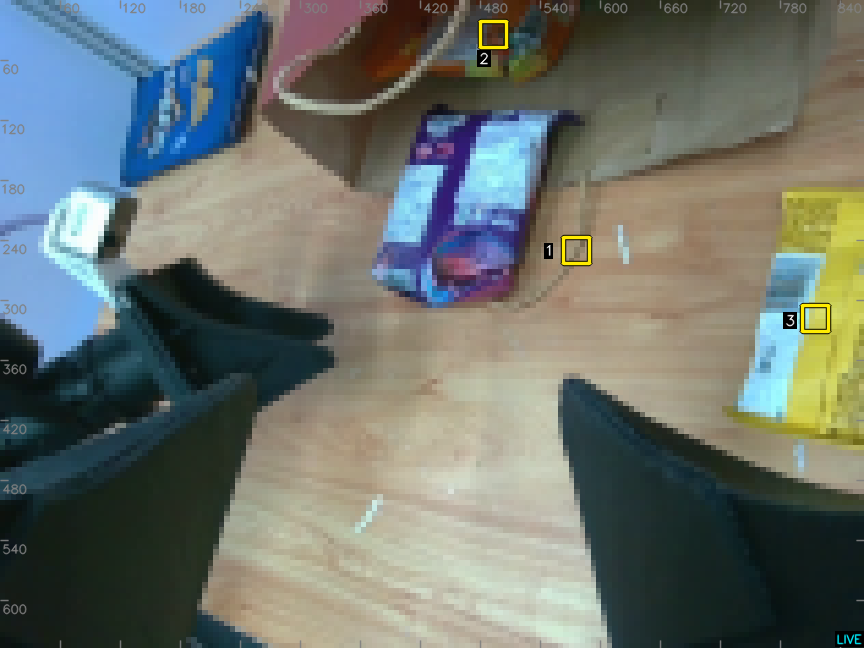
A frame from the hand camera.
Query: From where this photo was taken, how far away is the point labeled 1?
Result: Approx. 331 mm.
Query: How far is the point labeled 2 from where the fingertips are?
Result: Approx. 315 mm.
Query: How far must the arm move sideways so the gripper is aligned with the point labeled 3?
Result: 178 mm to the right.
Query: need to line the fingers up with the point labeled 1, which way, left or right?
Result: Right.
